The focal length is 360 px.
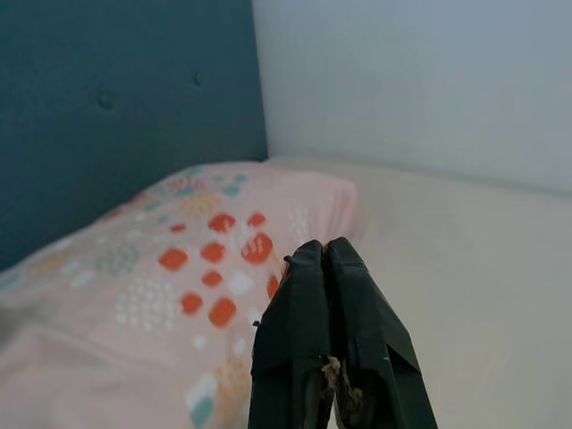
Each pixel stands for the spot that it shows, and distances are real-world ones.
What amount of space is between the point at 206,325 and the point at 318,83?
670mm

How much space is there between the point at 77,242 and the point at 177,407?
0.839 feet

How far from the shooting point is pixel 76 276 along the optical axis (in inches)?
14.64

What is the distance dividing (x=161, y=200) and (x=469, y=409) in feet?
1.45

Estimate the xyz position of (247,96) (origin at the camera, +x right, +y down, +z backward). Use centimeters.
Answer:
(-9.8, -27.5, -88.0)

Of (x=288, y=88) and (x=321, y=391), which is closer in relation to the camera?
(x=321, y=391)

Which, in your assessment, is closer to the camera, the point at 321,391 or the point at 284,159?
the point at 321,391

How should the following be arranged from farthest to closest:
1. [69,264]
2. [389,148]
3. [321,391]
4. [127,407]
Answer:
[389,148], [69,264], [127,407], [321,391]

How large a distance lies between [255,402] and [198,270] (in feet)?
1.10

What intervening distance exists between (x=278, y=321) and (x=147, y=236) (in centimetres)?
39.0

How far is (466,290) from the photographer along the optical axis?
0.50 metres

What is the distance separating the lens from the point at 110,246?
41.6 cm

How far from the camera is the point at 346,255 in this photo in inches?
3.63

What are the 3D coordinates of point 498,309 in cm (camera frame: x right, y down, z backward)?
(27.6, 13.0, -47.1)

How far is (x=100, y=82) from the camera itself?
56.7 cm

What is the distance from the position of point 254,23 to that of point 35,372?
2.710 feet

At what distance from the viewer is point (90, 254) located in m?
0.41

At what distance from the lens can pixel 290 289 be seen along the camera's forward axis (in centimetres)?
7.6

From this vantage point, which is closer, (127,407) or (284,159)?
(127,407)

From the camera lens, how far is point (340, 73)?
0.82 meters

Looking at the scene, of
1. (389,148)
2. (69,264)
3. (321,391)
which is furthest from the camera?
(389,148)

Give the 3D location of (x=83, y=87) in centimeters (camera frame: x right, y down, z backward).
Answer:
(-31.0, -18.7, -54.6)

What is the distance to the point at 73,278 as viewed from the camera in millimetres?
369
